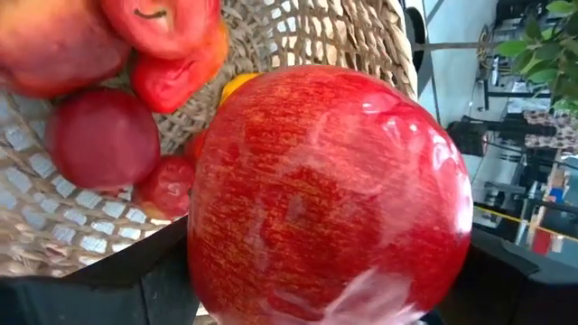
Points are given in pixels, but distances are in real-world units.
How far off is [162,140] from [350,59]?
20.6cm

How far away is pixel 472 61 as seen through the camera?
12.323 feet

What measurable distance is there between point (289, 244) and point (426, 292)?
0.04m

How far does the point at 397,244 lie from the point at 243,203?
34 mm

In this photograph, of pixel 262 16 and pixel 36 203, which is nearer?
pixel 36 203

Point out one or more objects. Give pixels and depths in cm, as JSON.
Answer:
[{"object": "red apple", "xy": [330, 193], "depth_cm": 6.0}]

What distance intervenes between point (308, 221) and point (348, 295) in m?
0.02

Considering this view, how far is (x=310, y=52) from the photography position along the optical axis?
33.8cm

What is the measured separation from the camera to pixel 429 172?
64mm

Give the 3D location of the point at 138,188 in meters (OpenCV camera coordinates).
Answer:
(-0.135, 0.022, 0.264)

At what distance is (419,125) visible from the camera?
6.7 centimetres

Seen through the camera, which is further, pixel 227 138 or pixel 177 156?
pixel 177 156

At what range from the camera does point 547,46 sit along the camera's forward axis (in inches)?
12.96

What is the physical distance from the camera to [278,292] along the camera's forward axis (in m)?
0.06

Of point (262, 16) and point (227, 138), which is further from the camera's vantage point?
point (262, 16)

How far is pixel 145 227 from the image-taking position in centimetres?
28.0

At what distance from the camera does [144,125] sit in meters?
0.23

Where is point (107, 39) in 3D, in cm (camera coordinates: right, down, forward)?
(-12.1, -8.4, 19.5)
